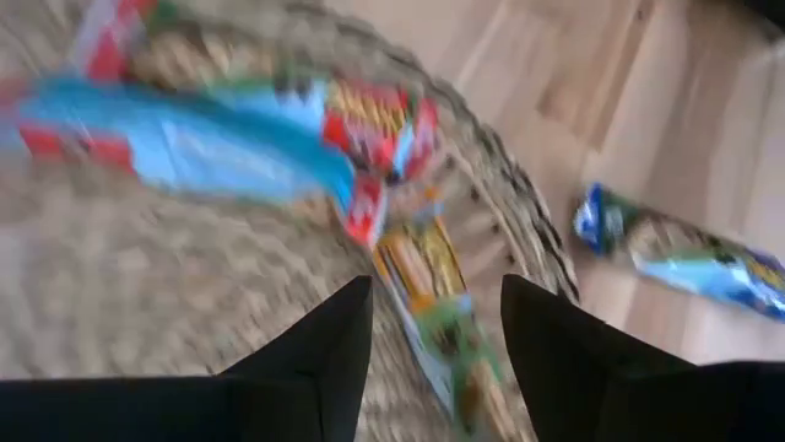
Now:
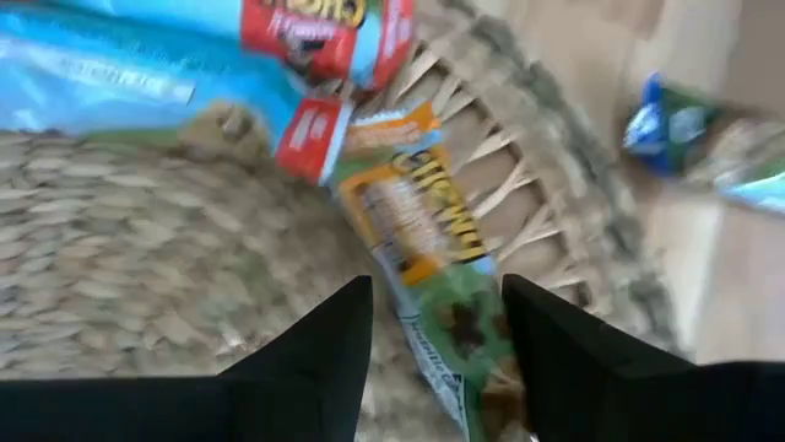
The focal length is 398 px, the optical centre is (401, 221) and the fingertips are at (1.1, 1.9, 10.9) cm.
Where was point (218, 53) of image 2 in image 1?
[308, 149]
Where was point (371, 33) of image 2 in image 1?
[408, 141]
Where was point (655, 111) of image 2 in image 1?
[595, 207]
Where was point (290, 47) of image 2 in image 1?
[354, 148]
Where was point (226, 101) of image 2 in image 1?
[313, 182]
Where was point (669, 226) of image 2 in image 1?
[599, 290]
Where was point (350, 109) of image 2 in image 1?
[387, 191]
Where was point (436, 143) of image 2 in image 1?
[438, 214]
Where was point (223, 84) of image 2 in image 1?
[311, 170]
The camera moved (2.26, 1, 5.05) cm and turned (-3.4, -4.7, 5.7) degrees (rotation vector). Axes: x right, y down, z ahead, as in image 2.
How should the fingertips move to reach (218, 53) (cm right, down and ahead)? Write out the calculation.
Match in image 1: (308, 149)
Lens distortion: small
Without the rotation = (308, 149) rotated by (3.4, 4.7, -5.7) degrees = (333, 134)
Shift in x = 333 - 218 = 115 px
Pixels from centre = 333 - 401 = -68 px
Depth = (focal length × move right - pixels from centre × move ahead) / shift = (398 × 2.26 - (-68) × 5.05) / 115 = (899.48 - (-343.4)) / 115 = 1242.88 / 115 = 10.8 cm
Right of the camera = (x - centre x) × depth / focal length = (218 - 401) × 10.8 / 398 = -5.0 cm
Down from the camera = (y - centre y) × depth / focal length = (53 - 221) × 10.8 / 398 = -4.6 cm
From the fingertips = (right, down, depth) - fingertips = (-5.0, -4.6, 10.8) - (1.1, 1.9, 10.9) = (-6.1, -6.5, -0.1) cm
Between the fingers? no
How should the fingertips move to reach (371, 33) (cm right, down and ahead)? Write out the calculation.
Match in image 1: (408, 141)
Lens distortion: small
Without the rotation = (408, 141) rotated by (3.4, 4.7, -5.7) degrees = (432, 114)
Shift in y = 114 - 33 = 81 px
Pixels from centre = 114 - 221 = -107 px
Depth = (focal length × move down - pixels from centre × move ahead) / shift = (398 × 1 - (-107) × 5.05) / 81 = (398 - (-540.35)) / 81 = 938.35 / 81 = 11.6 cm
Right of the camera = (x - centre x) × depth / focal length = (371 - 401) × 11.6 / 398 = -0.9 cm
Down from the camera = (y - centre y) × depth / focal length = (33 - 221) × 11.6 / 398 = -5.5 cm
From the fingertips = (right, down, depth) - fingertips = (-0.9, -5.5, 11.6) - (1.1, 1.9, 10.9) = (-2.0, -7.4, 0.7) cm
Between the fingers? no
